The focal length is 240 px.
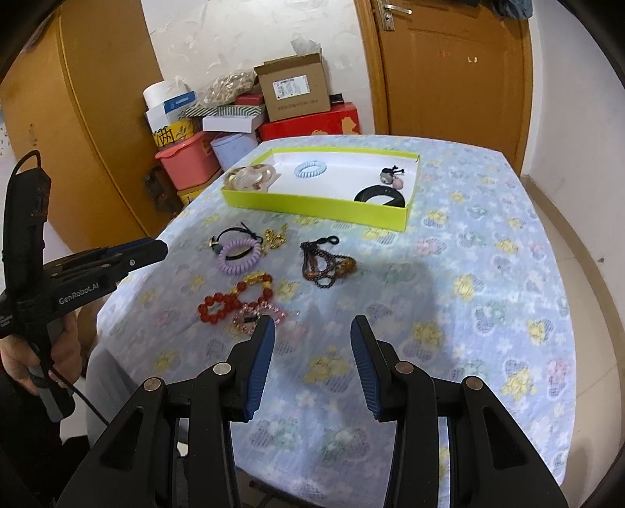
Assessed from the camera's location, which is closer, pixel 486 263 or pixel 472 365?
pixel 472 365

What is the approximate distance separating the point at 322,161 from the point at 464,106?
95.9 cm

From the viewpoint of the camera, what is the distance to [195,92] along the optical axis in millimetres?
841

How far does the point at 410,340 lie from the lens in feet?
0.567

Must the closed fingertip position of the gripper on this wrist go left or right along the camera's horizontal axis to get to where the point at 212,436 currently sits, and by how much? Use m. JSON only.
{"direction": "left", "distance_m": 0.027}

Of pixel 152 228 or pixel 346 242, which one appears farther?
pixel 152 228

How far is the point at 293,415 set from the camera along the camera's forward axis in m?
0.150

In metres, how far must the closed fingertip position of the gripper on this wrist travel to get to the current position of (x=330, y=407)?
0.073

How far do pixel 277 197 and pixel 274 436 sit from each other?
266 millimetres

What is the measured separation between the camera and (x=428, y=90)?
2.486ft

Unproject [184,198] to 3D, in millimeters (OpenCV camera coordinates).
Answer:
(-553, -278, 928)

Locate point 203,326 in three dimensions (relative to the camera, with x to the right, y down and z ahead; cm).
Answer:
(-10.9, 6.5, 22.0)

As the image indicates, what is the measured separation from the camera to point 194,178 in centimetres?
89.2

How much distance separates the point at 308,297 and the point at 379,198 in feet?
0.552

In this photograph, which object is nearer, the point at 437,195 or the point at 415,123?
the point at 437,195

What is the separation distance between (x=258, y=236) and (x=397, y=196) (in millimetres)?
183

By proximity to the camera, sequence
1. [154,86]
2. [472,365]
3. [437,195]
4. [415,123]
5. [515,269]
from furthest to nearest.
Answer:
[415,123] > [154,86] > [437,195] > [515,269] > [472,365]

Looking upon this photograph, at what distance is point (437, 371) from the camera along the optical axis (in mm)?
150

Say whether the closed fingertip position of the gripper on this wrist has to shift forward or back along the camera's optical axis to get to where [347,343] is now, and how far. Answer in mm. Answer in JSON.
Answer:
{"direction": "forward", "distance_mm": 54}

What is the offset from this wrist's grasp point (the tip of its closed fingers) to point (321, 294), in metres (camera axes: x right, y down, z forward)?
(0.008, -0.006, 0.092)

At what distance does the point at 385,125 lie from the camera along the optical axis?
938 millimetres

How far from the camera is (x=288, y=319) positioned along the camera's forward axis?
209 millimetres

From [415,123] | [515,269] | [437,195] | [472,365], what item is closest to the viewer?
[472,365]

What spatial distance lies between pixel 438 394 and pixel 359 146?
0.467 metres

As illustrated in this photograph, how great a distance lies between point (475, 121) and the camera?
813 millimetres

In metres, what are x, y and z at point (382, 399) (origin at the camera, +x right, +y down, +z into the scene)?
(0.023, 0.044, 0.065)

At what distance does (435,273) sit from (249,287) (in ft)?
0.615
